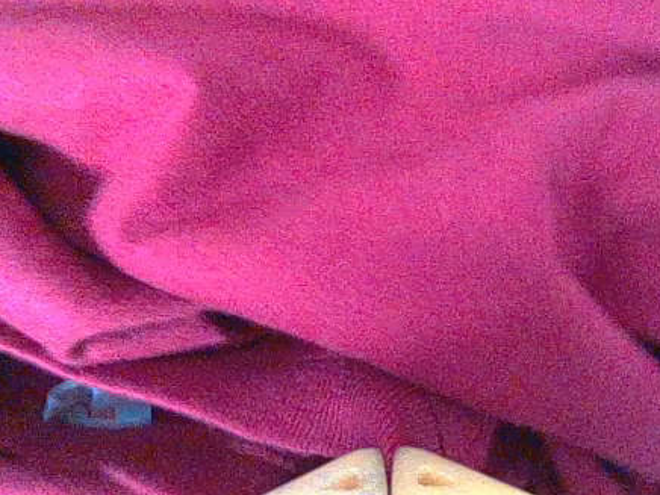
Out of the spot at column 273, row 18 and the spot at column 53, row 288, which one is the farther away?
The spot at column 273, row 18
Camera-to-spot at column 625, row 374 range? A rough figure will do. Write numbers in words.
Eleven centimetres
Estimate the camera's range to the spot at column 498, row 47. A rough figure will do. Write numbers in words.
Thirteen centimetres
Estimate how far from the lens the spot at column 607, row 358 is. A rough figure will do. Write numbers in words.
Eleven centimetres
How far away does the spot at column 150, row 344 sit from the point where this was shot? A rough figure will do. Write numbers in words.
Eleven centimetres
What's the distance between the spot at column 535, row 282 and the spot at column 273, row 18? A rough figure will do. Write numbers in words.
Eight centimetres
How far into the scene is the spot at column 535, row 282, counting from the camera? A rough figure will do. Write numbers in words.
Eleven centimetres
The spot at column 53, row 288 to the spot at column 150, row 344, how far? A rough figure will do. Write numbers in words.
Two centimetres
